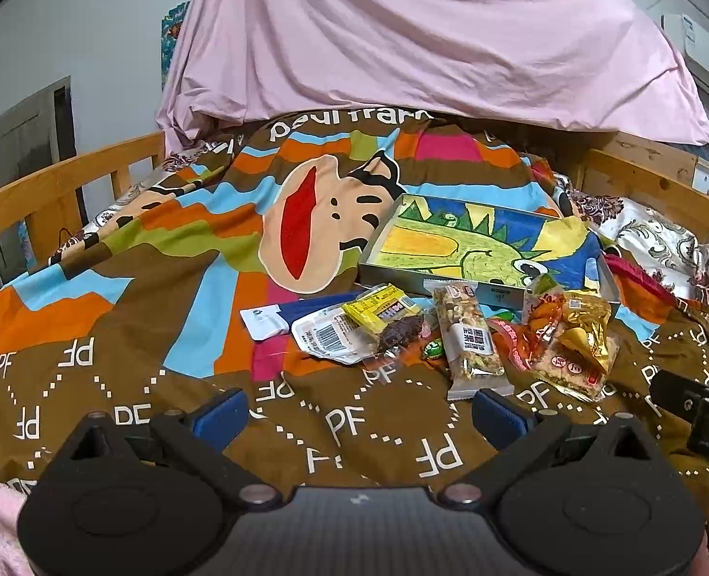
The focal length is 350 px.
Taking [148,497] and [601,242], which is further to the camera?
[601,242]

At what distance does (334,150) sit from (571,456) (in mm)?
666

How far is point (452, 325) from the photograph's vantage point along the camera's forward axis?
1.029 feet

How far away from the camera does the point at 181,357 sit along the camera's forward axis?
26.8 centimetres

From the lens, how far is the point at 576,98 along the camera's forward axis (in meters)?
0.637

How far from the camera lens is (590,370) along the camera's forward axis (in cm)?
27.0

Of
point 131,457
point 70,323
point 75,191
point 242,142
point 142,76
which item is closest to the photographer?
point 131,457

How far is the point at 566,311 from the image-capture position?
0.333 m

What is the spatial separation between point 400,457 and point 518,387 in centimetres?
14.1

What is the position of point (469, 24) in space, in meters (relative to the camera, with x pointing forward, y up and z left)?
(0.641, 0.645, -0.272)

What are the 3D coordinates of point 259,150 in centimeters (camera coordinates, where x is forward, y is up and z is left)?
(66.5, 28.5, 19.6)

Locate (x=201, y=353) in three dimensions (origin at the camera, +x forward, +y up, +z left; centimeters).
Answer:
(28.4, -5.6, 13.4)

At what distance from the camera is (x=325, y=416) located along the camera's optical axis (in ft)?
0.779

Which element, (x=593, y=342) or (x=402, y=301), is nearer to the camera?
(x=593, y=342)

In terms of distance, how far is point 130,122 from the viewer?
3.304 feet

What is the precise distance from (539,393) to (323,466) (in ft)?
0.631

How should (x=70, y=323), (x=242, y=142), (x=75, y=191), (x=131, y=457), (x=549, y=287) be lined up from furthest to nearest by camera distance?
(x=242, y=142) > (x=75, y=191) > (x=549, y=287) > (x=70, y=323) > (x=131, y=457)

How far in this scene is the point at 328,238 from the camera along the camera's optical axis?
506mm

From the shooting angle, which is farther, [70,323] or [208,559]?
[70,323]

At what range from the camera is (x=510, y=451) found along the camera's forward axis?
0.069 m

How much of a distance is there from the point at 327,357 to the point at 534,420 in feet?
0.771

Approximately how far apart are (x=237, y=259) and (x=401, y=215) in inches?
12.14

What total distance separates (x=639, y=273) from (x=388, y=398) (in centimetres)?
42.0
